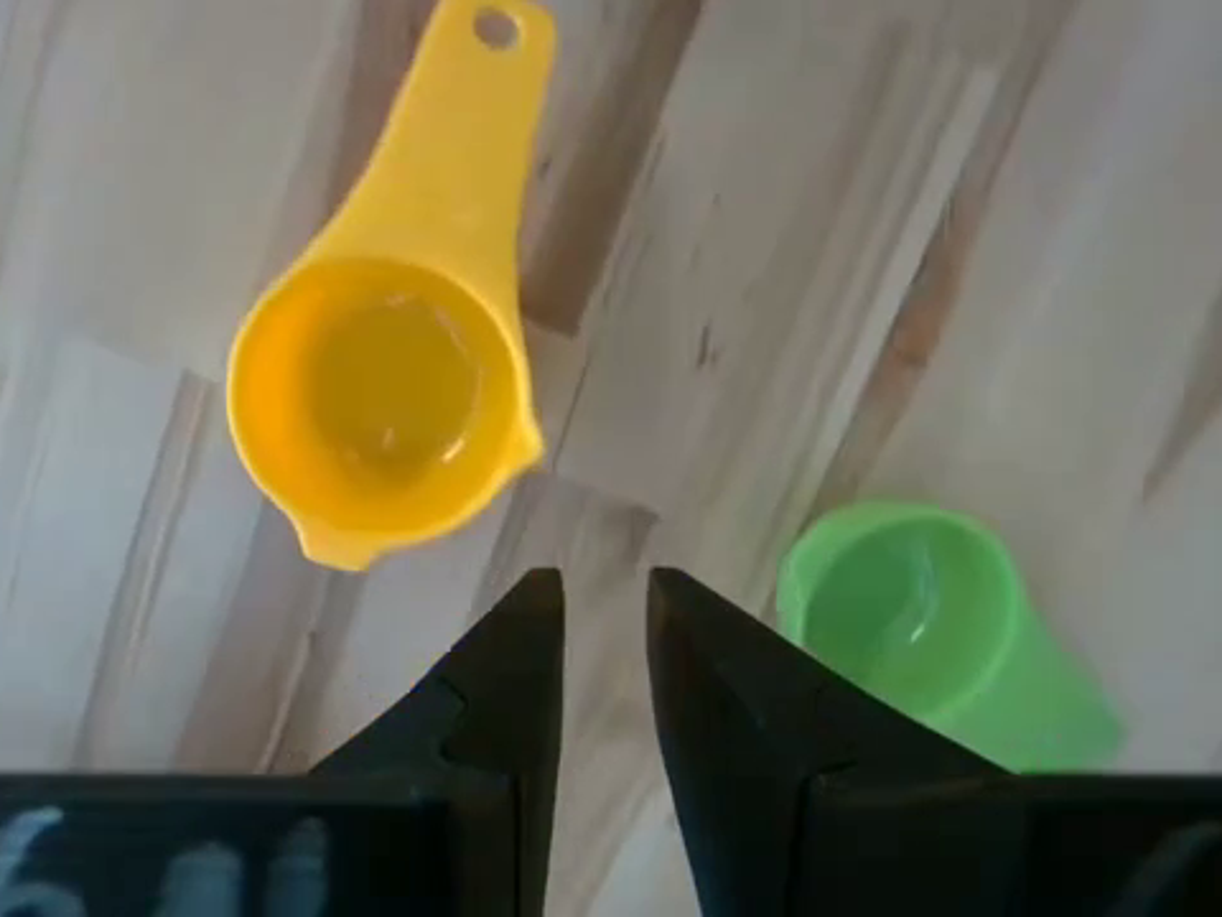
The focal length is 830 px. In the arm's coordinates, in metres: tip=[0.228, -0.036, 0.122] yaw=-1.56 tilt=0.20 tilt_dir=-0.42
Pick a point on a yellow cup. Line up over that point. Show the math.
Yellow cup: pixel (383, 419)
Spot straight below the gripper: (535, 454)
Gap right in the picture ≈ -0.043 m
Gap up in the picture ≈ 0.012 m
Picture right, in the arm's axes = (cos(yaw), sin(yaw)) = (cos(-1.56), sin(-1.56)) = (0.011, -1.000)
Picture up, in the arm's axes = (-sin(yaw), cos(yaw)) = (1.000, 0.011)
Move = gap right × picture right + gap up × picture up = -0.043 × (0.011, -1.000) + 0.012 × (1.000, 0.011) = (0.012, 0.043) m
New position = tip + move = (0.228, -0.036) + (0.012, 0.043) = (0.240, 0.007) m
Length of the move = √(0.012² + 0.043²) = 0.045 m
Already lined up (within 0.02 m)? 0.045 ≥ 0.02, so no
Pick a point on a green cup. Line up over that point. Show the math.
Green cup: pixel (902, 602)
Spot straight below the gripper: (535, 454)
Gap right in the picture ≈ 0.113 m
Gap up in the picture ≈ -0.047 m
Picture right, in the arm's axes = (cos(yaw), sin(yaw)) = (cos(-1.56), sin(-1.56)) = (0.011, -1.000)
Picture up, in the arm's axes = (-sin(yaw), cos(yaw)) = (1.000, 0.011)
Move = gap right × picture right + gap up × picture up = 0.113 × (0.011, -1.000) + (-0.047) × (1.000, 0.011) = (-0.046, -0.114) m
New position = tip + move = (0.228, -0.036) + (-0.046, -0.114) = (0.182, -0.150) m
Length of the move = √((-0.046)² + (-0.114)²) = 0.123 m
Already lined up (within 0.02 m)? 0.123 ≥ 0.02, so no
